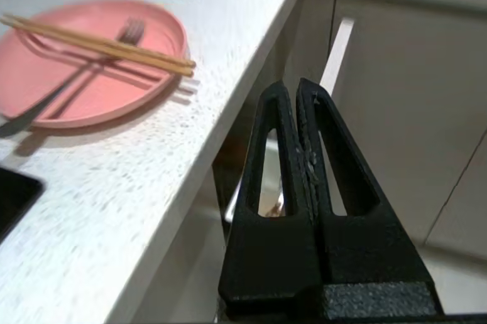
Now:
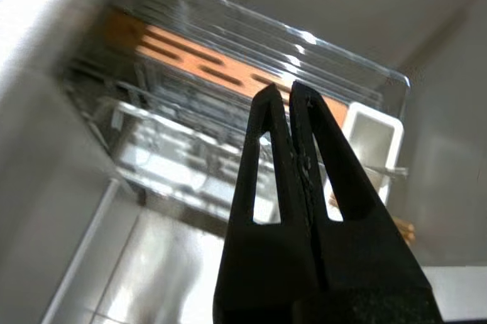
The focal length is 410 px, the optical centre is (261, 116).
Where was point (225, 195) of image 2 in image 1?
hidden
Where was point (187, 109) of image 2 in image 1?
hidden
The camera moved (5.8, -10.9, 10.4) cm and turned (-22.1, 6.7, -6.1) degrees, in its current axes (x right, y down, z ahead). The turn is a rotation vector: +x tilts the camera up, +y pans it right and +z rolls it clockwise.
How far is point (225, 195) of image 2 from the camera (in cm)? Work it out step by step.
In image 1: hidden, so can't triangulate
Depth by eye ≈ 92.6 cm
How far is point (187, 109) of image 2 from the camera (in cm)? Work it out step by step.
In image 1: hidden, so can't triangulate
Depth by eye ≈ 64.0 cm
